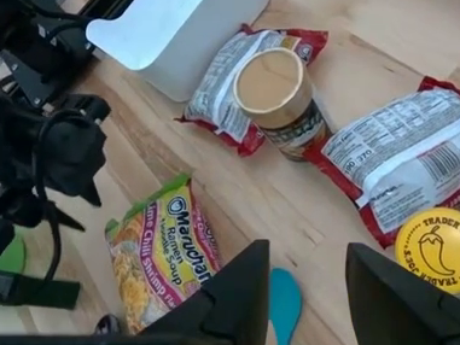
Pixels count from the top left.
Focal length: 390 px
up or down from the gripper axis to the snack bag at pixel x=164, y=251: Down.
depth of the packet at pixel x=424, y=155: 29.4 cm.
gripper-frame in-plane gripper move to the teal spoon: 0.1 cm to the left, then 14.6 cm down.
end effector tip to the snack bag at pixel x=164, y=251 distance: 28.6 cm.
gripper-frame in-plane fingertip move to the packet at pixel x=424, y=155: 10.2 cm to the right, then 2.1 cm down.
